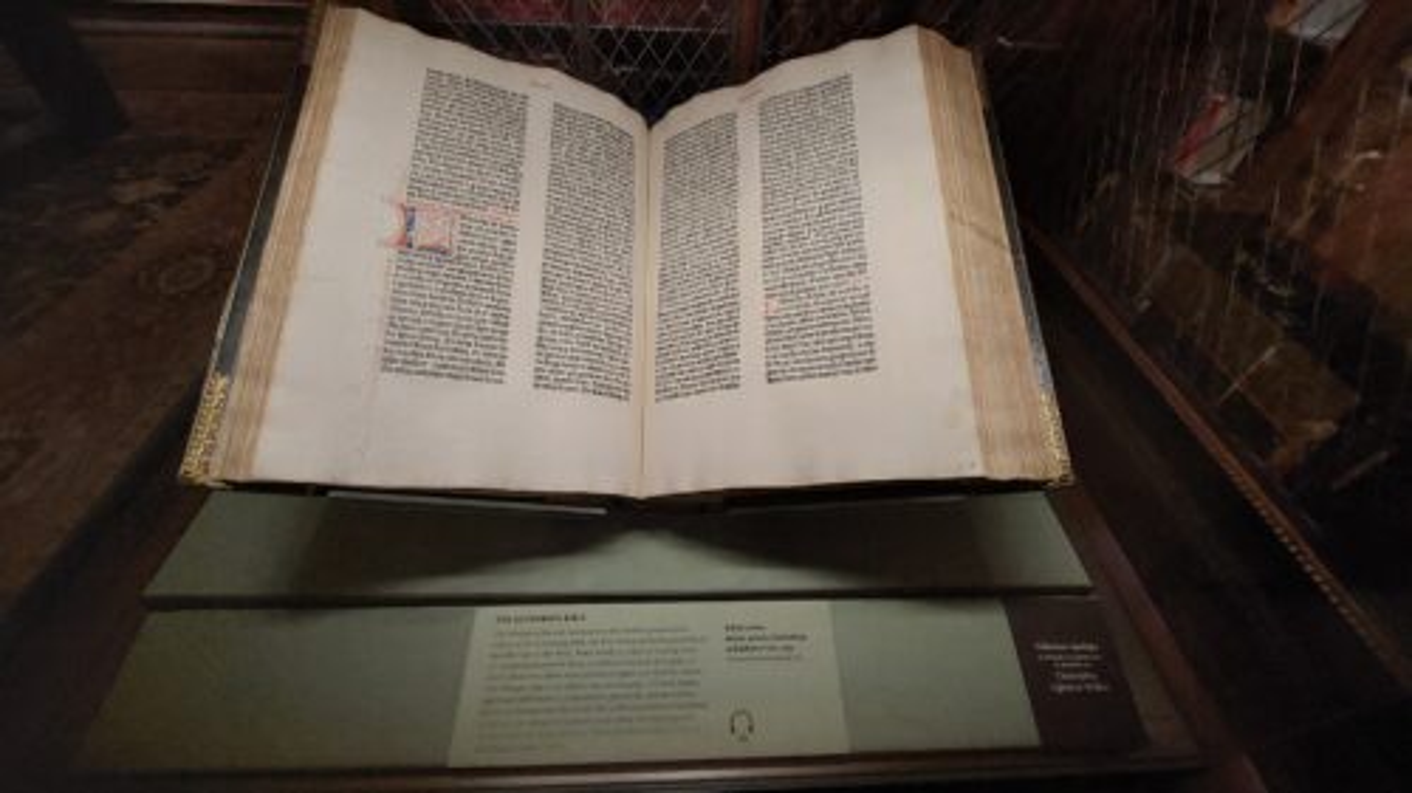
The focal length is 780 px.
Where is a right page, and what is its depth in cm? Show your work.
Position in the image: (803, 283)
Opposite edges: (797, 481), (814, 57)
Size in the image = √((814 − 797)² + (481 − 57)²) = 424 px
True size ≈ 32.3 cm
Distance = focal length × true size ÷ size in the image = 780 × 32.3 ÷ 424 = 59.4 cm
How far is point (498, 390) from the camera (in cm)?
54.7
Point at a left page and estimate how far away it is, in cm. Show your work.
Position in the image: (464, 283)
Opposite edges: (436, 486), (487, 57)
Size in the image = √((487 − 436)² + (486 − 57)²) = 432 px
True size ≈ 31.7 cm
Distance = focal length × true size ÷ size in the image = 780 × 31.7 ÷ 432 = 57.2 cm
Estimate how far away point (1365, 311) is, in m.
0.567
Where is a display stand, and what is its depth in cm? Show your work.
Position in the image: (670, 639)
Opposite edges: (136, 647), (1145, 647)
Size in the image = 1145 − 136 = 1009 px
True size ≈ 72.9 cm
Distance = focal length × true size ÷ size in the image = 780 × 72.9 ÷ 1009 = 56.4 cm
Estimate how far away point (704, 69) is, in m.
0.759
